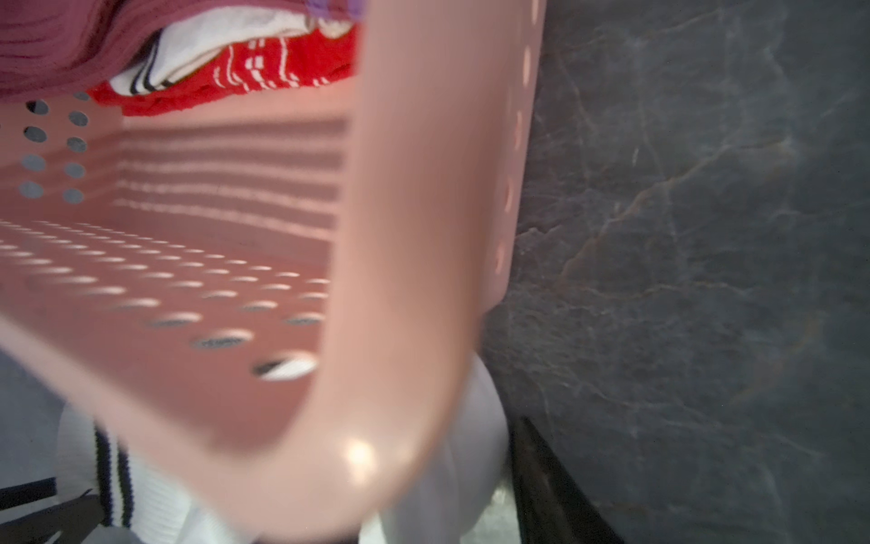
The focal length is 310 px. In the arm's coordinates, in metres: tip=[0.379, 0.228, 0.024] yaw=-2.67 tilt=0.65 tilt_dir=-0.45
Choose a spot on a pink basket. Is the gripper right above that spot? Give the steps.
Pink basket: at (197, 206)
Going straight down, the gripper lands at: (452, 422)
Gap right in the image ≈ -0.149 m
Gap up in the image ≈ 0.082 m
Image right, in the arm's axes = (cos(yaw), sin(yaw)) = (cos(-2.67), sin(-2.67)) = (-0.891, -0.454)
Image up, in the arm's axes = (-sin(yaw), cos(yaw)) = (0.454, -0.891)
Move = gap right × image right + gap up × image up = -0.149 × (-0.891, -0.454) + 0.082 × (0.454, -0.891) = (0.170, -0.005) m
New position = tip + move = (0.379, 0.228) + (0.170, -0.005) = (0.549, 0.223) m
Distance to move = √(0.170² + (-0.005)²) = 0.170 m
Lined up (within 0.02 m)? 0.170 ≥ 0.02, so no
